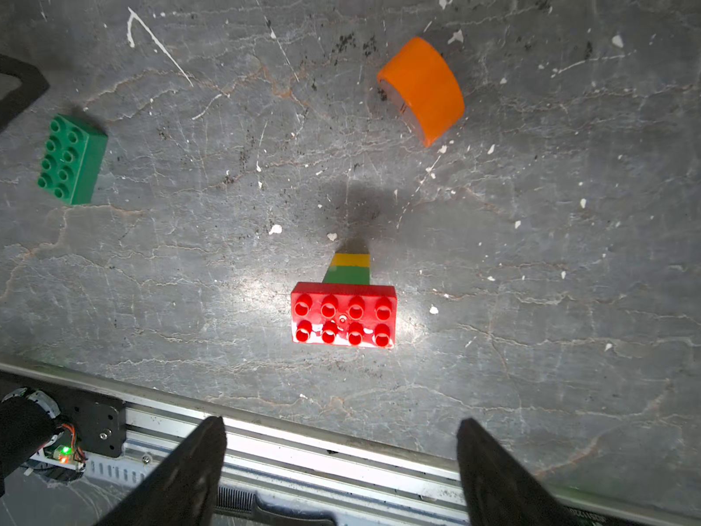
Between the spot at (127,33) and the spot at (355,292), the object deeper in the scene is the spot at (127,33).
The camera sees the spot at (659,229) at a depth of 9.6 inches.
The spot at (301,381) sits 12.0 inches from the camera.
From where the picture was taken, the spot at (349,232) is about 10.3 inches away.
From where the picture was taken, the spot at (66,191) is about 9.8 inches away.
